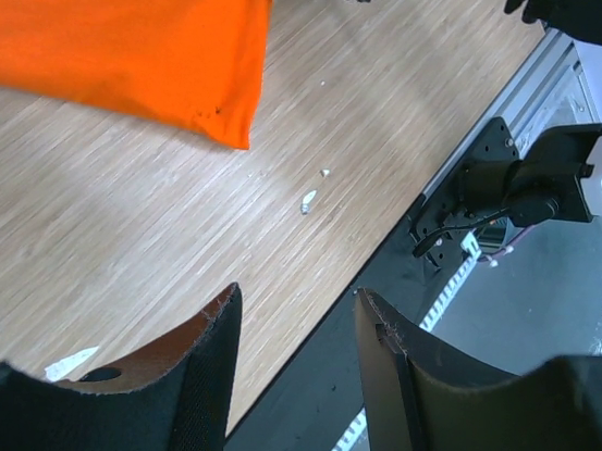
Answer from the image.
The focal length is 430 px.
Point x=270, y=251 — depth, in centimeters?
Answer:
Approx. 37.4 cm.
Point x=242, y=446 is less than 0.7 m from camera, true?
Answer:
Yes.
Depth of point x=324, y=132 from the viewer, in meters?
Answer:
Approx. 0.397 m.
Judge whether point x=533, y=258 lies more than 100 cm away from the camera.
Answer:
No.
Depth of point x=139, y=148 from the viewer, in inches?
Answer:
Approx. 12.3 in.
